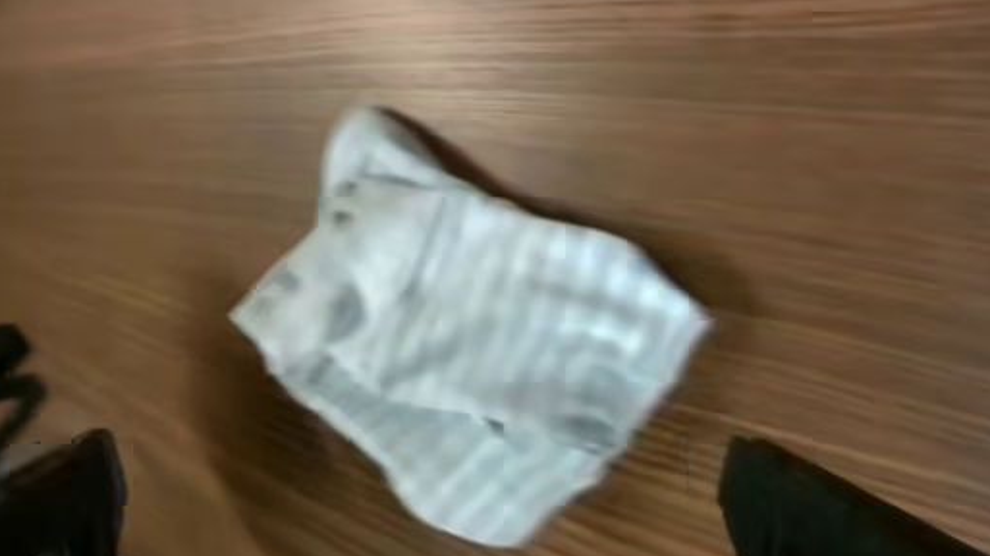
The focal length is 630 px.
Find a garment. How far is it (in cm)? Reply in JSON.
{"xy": [469, 325], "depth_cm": 21.0}
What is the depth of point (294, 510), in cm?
33.2
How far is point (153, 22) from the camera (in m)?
0.343
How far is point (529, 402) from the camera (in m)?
0.201
